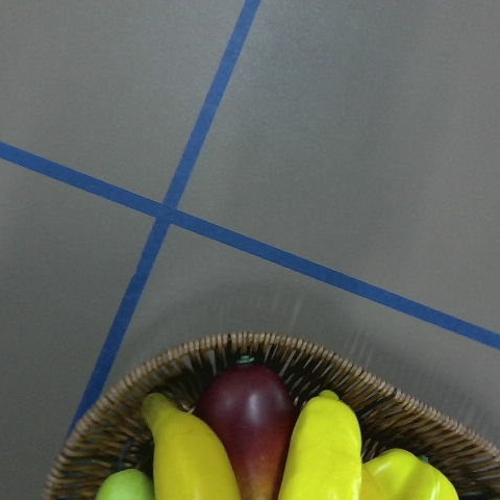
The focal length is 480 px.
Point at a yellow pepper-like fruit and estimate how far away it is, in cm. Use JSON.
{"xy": [323, 464], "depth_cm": 22.2}
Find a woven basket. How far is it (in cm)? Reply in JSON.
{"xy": [110, 442], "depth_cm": 28.3}
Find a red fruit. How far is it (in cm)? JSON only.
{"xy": [247, 406], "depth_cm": 26.3}
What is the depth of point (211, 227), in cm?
32.4
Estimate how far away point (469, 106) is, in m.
0.35
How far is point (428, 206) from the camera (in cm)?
34.1
